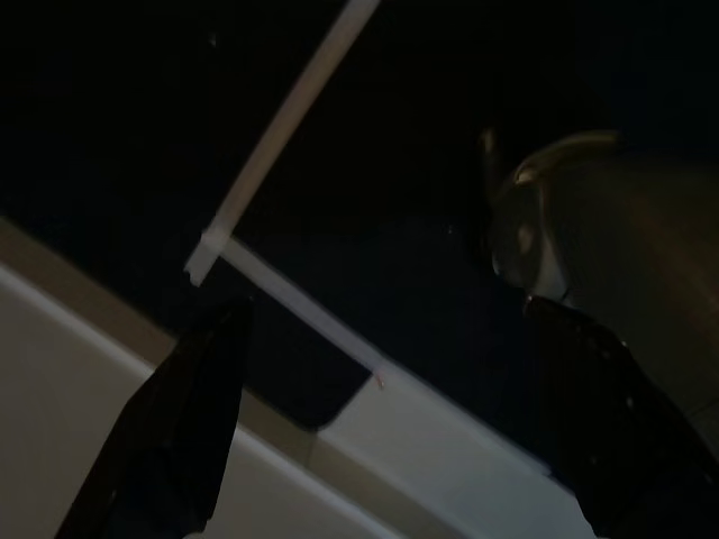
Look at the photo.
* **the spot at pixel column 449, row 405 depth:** 64 centimeters
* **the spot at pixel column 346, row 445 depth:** 66 centimeters
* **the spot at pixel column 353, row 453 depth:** 66 centimeters
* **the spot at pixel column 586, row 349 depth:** 8 centimeters
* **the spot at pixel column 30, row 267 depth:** 57 centimeters
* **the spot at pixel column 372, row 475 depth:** 68 centimeters
